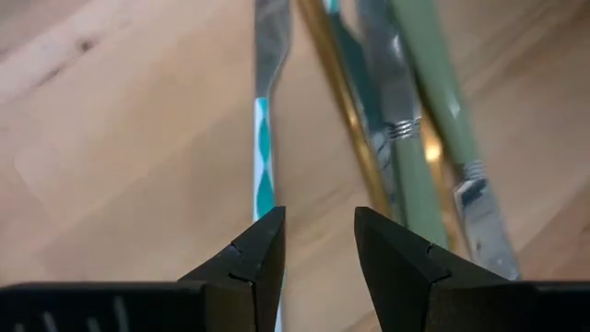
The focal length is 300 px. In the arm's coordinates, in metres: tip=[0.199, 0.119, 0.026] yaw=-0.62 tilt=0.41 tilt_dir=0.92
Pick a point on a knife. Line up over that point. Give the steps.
Knife: pixel (390, 68)
Where the gripper would land: (316, 211)
Error right in the image: about 0.038 m
Error up in the image: about 0.073 m
Image right, in the arm's axes = (cos(yaw), sin(yaw)) = (cos(-0.62), sin(-0.62)) = (0.814, -0.581)
Image up, in the arm's axes = (-sin(yaw), cos(yaw)) = (0.581, 0.814)
Move = error right * image right + error up * image up = 0.038 * (0.814, -0.581) + 0.073 * (0.581, 0.814) = (0.073, 0.037) m
Target = tip + move = (0.199, 0.119) + (0.073, 0.037) = (0.272, 0.156) m
Distance to move = sqrt(0.073^2 + 0.037^2) = 0.082 m
Already lined up (within 0.02 m)? 0.082 >= 0.02, so no
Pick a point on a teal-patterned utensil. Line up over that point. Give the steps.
Teal-patterned utensil: pixel (265, 14)
Where the gripper would land: (316, 211)
Error right in the image: about -0.026 m
Error up in the image: about 0.100 m
Image right, in the arm's axes = (cos(yaw), sin(yaw)) = (cos(-0.62), sin(-0.62)) = (0.814, -0.581)
Image up, in the arm's axes = (-sin(yaw), cos(yaw)) = (0.581, 0.814)
Move = error right * image right + error up * image up = -0.026 * (0.814, -0.581) + 0.100 * (0.581, 0.814) = (0.037, 0.097) m
Target = tip + move = (0.199, 0.119) + (0.037, 0.097) = (0.236, 0.216) m
Distance to move = sqrt(0.037^2 + 0.097^2) = 0.104 m
Already lined up (within 0.02 m)? 0.104 >= 0.02, so no
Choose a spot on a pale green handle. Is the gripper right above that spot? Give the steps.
Pale green handle: pixel (427, 27)
Where the gripper would land: (316, 211)
Error right in the image: about 0.059 m
Error up in the image: about 0.095 m
Image right, in the arm's axes = (cos(yaw), sin(yaw)) = (cos(-0.62), sin(-0.62)) = (0.814, -0.581)
Image up, in the arm's axes = (-sin(yaw), cos(yaw)) = (0.581, 0.814)
Move = error right * image right + error up * image up = 0.059 * (0.814, -0.581) + 0.095 * (0.581, 0.814) = (0.103, 0.043) m
Target = tip + move = (0.199, 0.119) + (0.103, 0.043) = (0.302, 0.162) m
Distance to move = sqrt(0.103^2 + 0.043^2) = 0.112 m
Lined up (within 0.02 m)? 0.112 >= 0.02, so no
